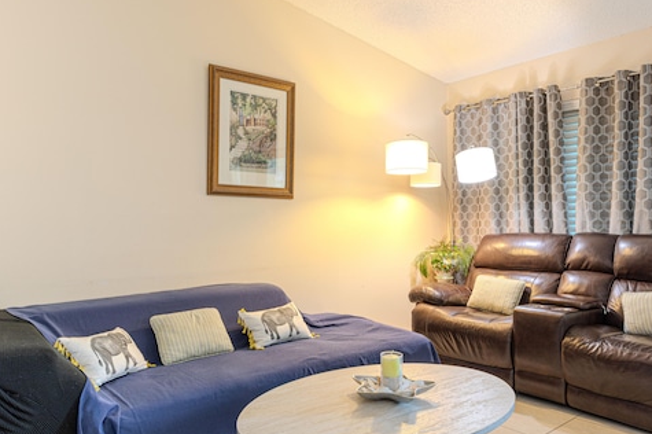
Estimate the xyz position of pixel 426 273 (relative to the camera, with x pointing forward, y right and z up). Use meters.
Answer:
(4.47, 0.93, -0.53)

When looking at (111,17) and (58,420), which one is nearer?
(58,420)

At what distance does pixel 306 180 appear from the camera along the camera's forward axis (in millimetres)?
3805

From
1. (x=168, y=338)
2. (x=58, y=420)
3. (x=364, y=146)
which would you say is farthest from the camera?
(x=364, y=146)

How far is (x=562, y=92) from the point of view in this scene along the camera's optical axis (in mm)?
4017

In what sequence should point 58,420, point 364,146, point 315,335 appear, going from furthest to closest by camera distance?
point 364,146 → point 315,335 → point 58,420

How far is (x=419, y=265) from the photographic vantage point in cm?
450

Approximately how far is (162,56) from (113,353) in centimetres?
184

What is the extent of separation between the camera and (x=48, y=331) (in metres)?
2.40

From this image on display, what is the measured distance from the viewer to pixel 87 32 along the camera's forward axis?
9.33ft

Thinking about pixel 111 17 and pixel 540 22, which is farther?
pixel 540 22

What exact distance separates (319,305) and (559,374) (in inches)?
69.7

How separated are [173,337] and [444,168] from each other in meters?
3.21

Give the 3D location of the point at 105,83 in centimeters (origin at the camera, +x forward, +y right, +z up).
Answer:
(290, -131, 79)

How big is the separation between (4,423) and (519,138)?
13.0 feet

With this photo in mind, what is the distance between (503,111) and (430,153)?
748mm

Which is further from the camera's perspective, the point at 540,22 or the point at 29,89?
the point at 540,22

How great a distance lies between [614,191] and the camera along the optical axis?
356cm

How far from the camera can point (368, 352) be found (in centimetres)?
274

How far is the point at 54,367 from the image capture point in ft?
6.08

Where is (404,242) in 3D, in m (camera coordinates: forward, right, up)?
(4.48, 0.73, -0.24)

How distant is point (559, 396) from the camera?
2.93 meters

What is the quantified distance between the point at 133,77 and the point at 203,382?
190 cm
